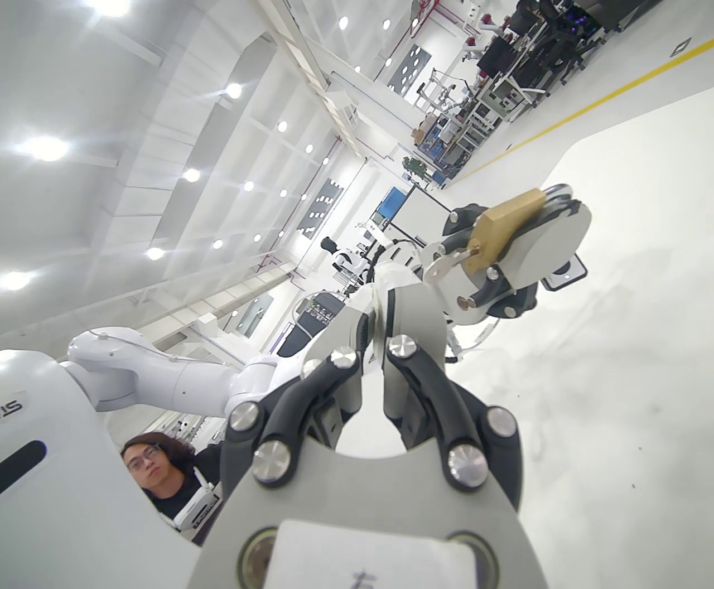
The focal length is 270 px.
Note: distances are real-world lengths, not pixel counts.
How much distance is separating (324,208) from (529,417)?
7.148 meters

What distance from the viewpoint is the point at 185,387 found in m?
0.476

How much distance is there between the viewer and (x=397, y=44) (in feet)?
20.292

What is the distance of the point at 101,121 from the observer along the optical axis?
279.6 centimetres

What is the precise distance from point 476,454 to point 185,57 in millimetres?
4469

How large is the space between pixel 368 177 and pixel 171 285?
5177 mm

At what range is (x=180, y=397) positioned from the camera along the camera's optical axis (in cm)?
47.2

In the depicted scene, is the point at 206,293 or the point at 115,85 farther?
the point at 206,293

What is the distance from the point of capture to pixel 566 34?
3236 mm

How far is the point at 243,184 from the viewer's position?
5.467 metres

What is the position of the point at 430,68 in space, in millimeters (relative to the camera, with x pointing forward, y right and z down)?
(6057, 1767, -4846)

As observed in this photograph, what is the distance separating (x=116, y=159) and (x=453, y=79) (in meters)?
6.586

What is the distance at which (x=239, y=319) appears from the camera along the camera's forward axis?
22.087 ft

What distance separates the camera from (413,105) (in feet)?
19.925

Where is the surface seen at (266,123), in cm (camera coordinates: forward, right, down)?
(515.8, -173.3, -299.6)

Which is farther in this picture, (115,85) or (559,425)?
(115,85)

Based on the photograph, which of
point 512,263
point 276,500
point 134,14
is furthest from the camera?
point 134,14

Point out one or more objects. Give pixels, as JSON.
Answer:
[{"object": "silver key", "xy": [445, 262]}]
